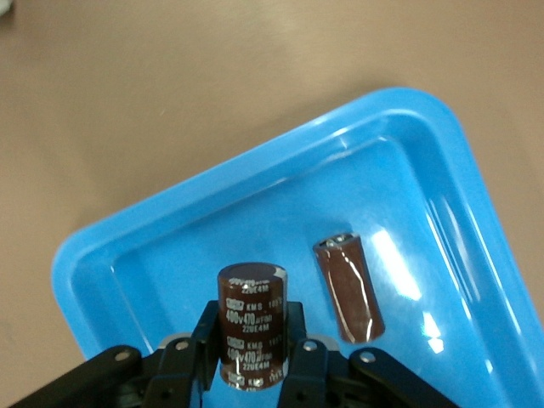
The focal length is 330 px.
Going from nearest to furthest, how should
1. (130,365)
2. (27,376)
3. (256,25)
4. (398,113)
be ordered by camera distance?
(130,365)
(398,113)
(256,25)
(27,376)

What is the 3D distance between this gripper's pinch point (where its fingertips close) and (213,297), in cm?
7.3

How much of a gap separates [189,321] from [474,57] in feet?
0.825

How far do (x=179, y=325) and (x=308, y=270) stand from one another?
0.100m

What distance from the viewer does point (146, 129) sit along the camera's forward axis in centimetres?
22.3

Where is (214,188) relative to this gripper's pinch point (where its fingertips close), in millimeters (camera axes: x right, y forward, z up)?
(-24, 27, 73)

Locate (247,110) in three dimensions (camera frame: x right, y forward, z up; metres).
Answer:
(-0.018, 0.214, 0.063)

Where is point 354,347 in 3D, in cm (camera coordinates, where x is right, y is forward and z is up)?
(5.4, 22.2, -9.5)

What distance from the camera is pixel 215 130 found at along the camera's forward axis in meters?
0.218

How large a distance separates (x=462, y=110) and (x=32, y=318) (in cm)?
33.7

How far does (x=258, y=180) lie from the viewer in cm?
20.0

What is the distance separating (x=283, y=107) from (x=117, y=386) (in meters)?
0.171

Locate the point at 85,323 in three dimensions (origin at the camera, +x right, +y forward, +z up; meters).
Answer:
(-0.122, 0.210, -0.075)

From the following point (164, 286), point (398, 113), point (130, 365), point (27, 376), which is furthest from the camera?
point (27, 376)

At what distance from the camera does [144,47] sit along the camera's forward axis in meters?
0.216

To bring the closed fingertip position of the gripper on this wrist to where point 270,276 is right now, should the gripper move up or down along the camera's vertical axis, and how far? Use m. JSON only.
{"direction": "up", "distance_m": 0.034}

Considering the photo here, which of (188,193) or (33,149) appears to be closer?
(188,193)

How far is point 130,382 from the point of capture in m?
0.105

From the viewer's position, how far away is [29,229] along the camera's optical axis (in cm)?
24.1

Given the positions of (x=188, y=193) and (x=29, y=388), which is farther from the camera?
(x=29, y=388)

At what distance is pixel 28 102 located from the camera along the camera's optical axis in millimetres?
230

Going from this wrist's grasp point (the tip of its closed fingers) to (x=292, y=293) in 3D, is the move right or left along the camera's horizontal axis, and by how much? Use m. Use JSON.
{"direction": "right", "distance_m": 0.023}

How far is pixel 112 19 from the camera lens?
216 millimetres

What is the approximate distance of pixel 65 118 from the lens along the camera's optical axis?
22.8 centimetres

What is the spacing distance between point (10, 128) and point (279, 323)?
23.9cm

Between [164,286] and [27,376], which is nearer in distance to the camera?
[164,286]

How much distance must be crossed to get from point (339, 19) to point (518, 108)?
121 millimetres
